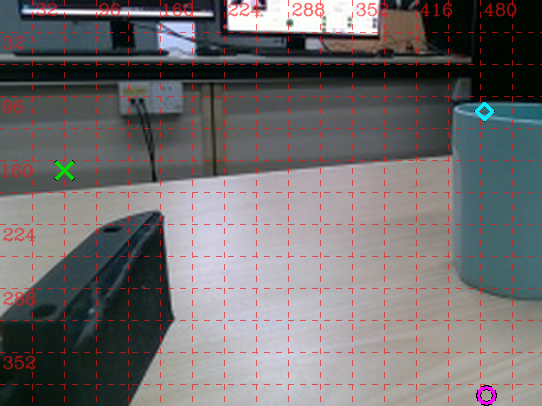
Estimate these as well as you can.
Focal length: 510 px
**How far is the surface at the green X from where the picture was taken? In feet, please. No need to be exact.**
5

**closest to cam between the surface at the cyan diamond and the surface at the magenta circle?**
surface at the magenta circle

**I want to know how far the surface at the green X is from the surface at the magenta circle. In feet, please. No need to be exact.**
4

